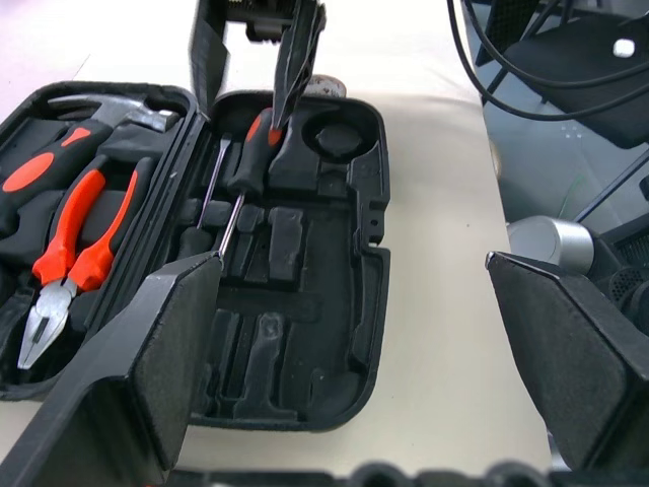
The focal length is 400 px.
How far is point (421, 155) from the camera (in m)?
0.321
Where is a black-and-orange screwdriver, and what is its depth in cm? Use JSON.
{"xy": [262, 144], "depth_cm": 29.1}
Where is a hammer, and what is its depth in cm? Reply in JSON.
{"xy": [53, 169], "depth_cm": 26.9}
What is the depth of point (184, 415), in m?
0.075
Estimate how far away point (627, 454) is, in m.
0.061
